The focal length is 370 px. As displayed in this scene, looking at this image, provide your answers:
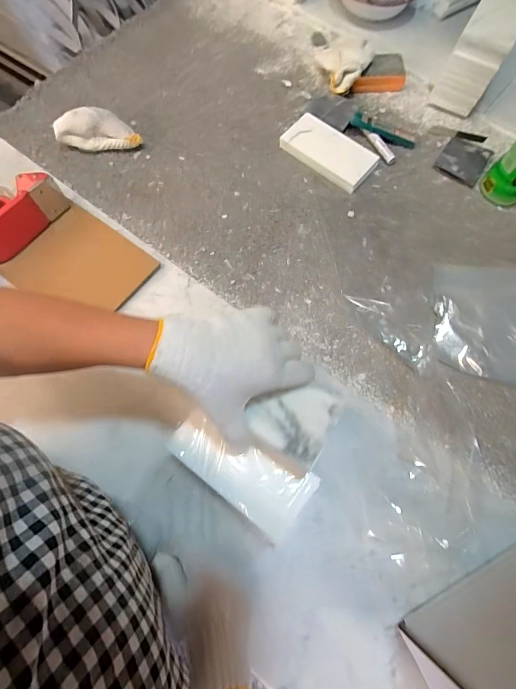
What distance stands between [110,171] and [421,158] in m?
0.519

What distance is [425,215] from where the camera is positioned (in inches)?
23.33

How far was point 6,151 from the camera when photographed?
0.594 meters

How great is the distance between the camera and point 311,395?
36.6 cm

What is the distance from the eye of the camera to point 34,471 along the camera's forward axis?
8.59 inches

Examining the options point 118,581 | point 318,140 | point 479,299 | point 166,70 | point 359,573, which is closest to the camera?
point 118,581

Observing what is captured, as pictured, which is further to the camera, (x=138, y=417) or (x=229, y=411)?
(x=138, y=417)

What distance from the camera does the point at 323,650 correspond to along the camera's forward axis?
0.381 meters

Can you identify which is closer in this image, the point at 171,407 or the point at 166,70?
the point at 171,407

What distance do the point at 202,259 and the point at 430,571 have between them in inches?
19.00

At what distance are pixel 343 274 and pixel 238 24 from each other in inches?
22.53

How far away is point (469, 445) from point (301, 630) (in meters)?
0.292

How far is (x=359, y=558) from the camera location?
407 millimetres

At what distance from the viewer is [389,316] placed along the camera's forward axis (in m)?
0.525

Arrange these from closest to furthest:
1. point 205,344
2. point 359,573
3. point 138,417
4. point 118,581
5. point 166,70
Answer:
point 118,581, point 205,344, point 359,573, point 138,417, point 166,70

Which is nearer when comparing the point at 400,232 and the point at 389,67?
the point at 400,232

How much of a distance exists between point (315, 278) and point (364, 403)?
193 mm

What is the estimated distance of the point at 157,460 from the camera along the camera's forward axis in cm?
43.8

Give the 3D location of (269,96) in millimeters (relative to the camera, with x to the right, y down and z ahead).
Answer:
(21, -446, 665)

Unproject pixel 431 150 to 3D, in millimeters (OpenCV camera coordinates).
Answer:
(298, -334, 636)

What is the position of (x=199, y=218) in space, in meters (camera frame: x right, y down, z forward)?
(-0.089, -0.191, 0.560)

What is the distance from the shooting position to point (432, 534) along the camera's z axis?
0.418 meters

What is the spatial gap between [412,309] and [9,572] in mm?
516
